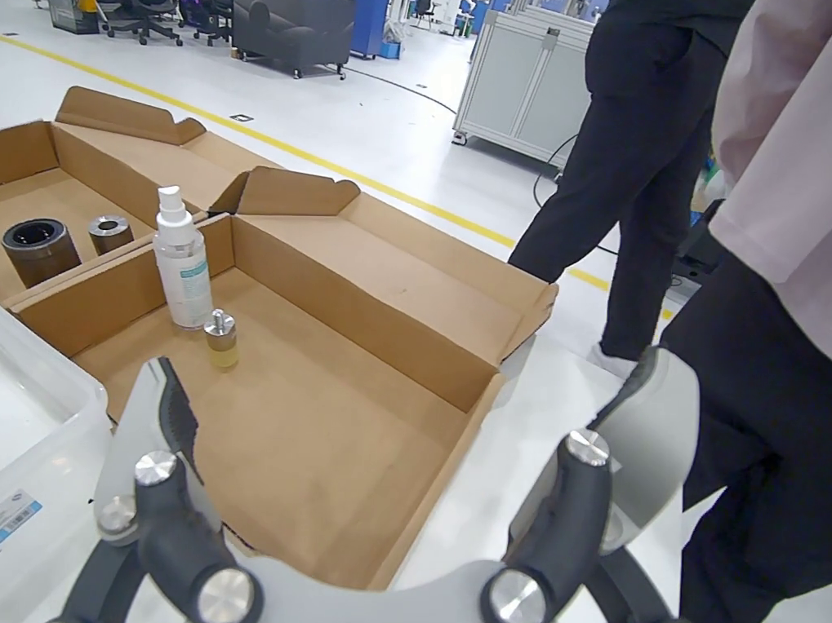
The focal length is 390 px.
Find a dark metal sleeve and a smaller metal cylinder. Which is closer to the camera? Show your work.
Dark metal sleeve: pixel (38, 251), depth: about 32.9 cm
Smaller metal cylinder: pixel (111, 236), depth: about 38.3 cm
Depths: 32.9 < 38.3
Closer: dark metal sleeve
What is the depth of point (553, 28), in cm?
228.8
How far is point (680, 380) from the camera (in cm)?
8.7
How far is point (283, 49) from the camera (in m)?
3.18
